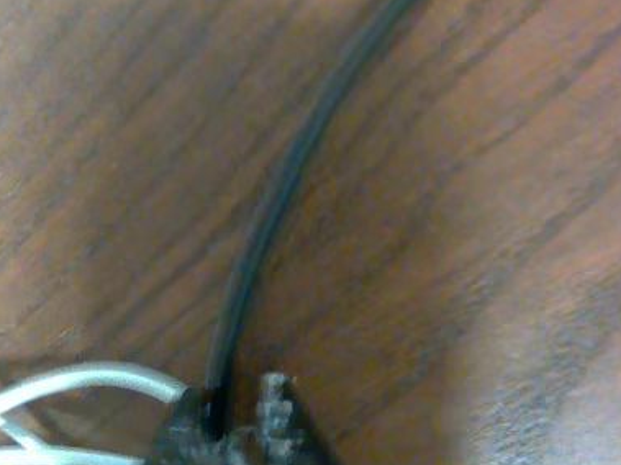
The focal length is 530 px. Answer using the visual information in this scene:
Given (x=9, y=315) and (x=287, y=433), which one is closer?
(x=287, y=433)

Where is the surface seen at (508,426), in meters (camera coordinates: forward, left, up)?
(0.096, -0.033, -0.033)

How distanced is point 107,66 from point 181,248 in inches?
1.53

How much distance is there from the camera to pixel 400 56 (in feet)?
0.317

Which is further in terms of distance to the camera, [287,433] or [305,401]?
[305,401]

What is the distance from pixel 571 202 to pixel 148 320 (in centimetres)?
7.7

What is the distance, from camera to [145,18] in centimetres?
10.0

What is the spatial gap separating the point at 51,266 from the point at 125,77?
0.134 feet

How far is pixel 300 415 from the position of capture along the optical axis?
81 millimetres

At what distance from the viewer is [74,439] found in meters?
0.102

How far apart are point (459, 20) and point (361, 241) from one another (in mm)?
41

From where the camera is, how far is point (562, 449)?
0.095 metres

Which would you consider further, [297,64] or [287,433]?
[297,64]

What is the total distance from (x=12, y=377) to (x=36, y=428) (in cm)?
1.2

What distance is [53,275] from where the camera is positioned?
10.2cm

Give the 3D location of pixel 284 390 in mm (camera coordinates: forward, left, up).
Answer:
(95, 5, -28)

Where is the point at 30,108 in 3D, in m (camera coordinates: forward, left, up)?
(0.102, 0.057, 0.026)

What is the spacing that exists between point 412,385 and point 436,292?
0.017m

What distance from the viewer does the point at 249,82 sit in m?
0.099

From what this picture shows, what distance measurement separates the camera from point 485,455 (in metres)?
0.096

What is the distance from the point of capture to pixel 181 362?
10.0 centimetres
